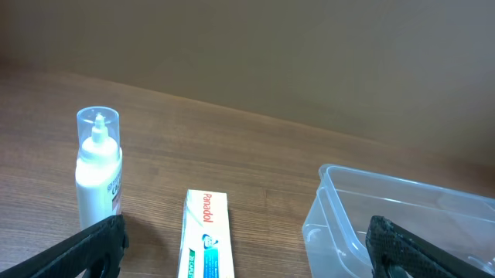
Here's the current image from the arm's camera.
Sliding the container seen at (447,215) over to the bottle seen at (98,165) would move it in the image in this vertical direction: up.
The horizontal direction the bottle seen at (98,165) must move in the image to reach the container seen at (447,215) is right.
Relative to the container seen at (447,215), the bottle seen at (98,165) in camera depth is closer.
